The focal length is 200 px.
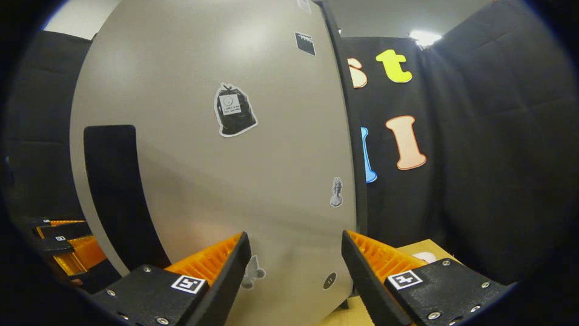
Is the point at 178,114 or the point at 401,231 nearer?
the point at 178,114

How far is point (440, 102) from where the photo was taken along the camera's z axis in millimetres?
779

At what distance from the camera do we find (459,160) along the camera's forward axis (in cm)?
69.0

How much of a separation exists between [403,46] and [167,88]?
4.520 feet

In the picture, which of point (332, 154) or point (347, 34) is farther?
point (347, 34)

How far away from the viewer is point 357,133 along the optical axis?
1.015 ft

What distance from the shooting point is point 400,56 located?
34.84 inches

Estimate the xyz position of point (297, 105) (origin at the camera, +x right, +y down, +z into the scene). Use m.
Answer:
(0.010, -0.080, 0.227)

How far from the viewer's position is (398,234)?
80.0 centimetres

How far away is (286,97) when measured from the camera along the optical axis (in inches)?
8.43

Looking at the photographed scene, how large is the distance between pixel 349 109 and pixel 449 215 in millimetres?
931

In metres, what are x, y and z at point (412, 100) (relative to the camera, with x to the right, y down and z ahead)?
(0.672, -0.372, 0.851)

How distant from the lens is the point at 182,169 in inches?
5.29

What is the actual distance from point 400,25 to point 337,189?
1526 mm

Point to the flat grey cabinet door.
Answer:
(218, 167)

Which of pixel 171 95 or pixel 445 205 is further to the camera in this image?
pixel 445 205

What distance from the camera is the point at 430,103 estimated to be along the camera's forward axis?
0.830m

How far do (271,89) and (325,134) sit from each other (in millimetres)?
108
